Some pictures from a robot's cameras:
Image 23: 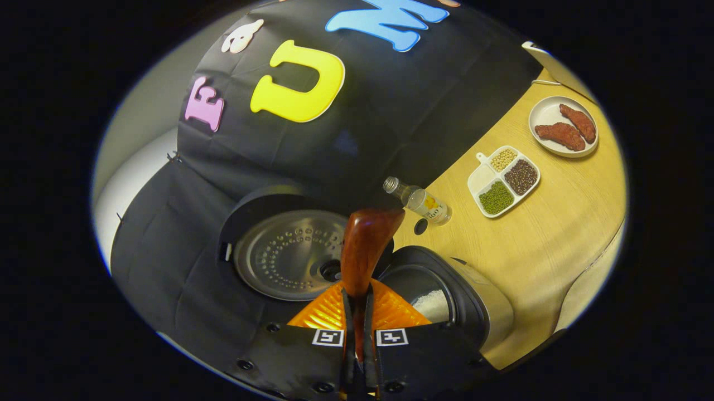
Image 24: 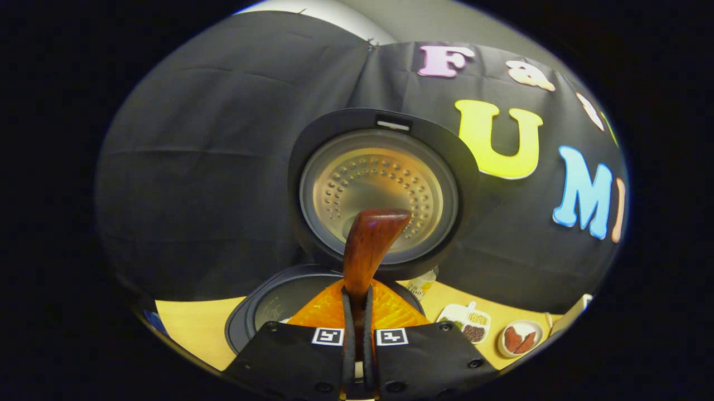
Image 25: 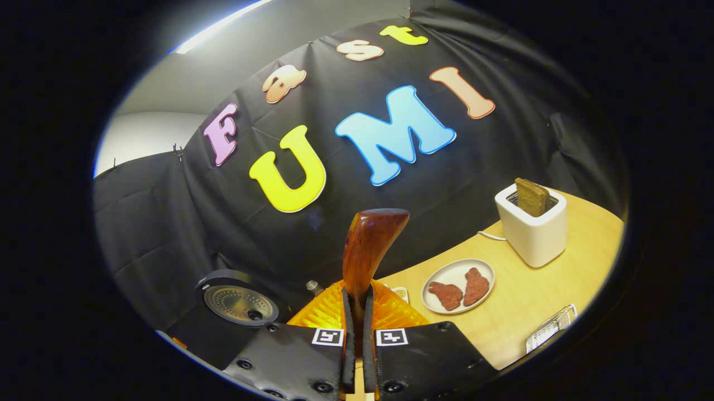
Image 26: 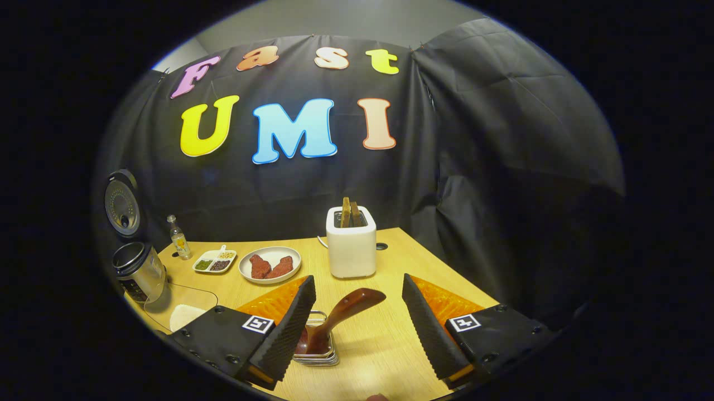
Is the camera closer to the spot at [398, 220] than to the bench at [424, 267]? nope
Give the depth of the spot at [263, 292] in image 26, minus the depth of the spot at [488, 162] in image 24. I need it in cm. -8.2 cm
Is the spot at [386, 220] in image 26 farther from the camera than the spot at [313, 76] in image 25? yep
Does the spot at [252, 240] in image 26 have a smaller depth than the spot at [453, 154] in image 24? nope
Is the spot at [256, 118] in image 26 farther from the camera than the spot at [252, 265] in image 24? nope
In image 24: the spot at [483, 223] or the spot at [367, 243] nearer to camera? the spot at [367, 243]
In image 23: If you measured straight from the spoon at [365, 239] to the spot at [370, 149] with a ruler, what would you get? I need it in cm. 49.8 cm
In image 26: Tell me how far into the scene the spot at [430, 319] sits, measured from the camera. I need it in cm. 7.4 cm
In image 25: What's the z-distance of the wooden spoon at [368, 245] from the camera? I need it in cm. 9.4 cm
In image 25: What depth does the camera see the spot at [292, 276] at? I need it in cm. 75.6 cm
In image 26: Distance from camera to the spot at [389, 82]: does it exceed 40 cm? yep
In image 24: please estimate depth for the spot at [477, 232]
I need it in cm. 47.9 cm
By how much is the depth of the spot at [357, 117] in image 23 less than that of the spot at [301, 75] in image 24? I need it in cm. 17.4 cm
